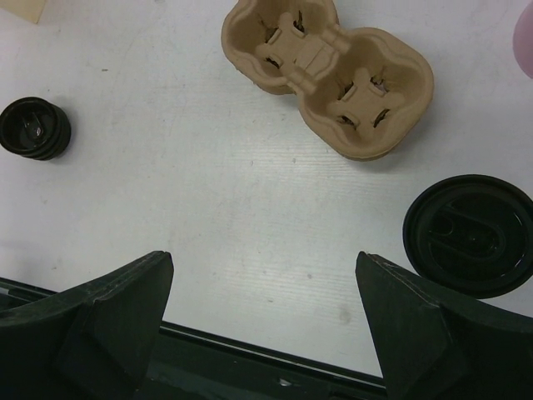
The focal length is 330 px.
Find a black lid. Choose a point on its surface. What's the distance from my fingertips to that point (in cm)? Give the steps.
Where the fingertips would meet: at (258, 240), depth ≈ 14.9 cm
Black lid: at (34, 125), depth ≈ 48.3 cm
Ahead = object depth - fingertip depth = 48.3 - 14.9 = 33.4 cm
Right of the fingertips ≈ -34.0 cm
Down from the fingertips ≈ -12.8 cm
Distance = √(ahead² + right² + down²) = √(33.4² + (-34.0)² + (-12.8)²) = 49.3 cm
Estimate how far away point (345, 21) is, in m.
0.359
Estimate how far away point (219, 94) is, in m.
0.413
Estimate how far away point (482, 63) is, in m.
0.312
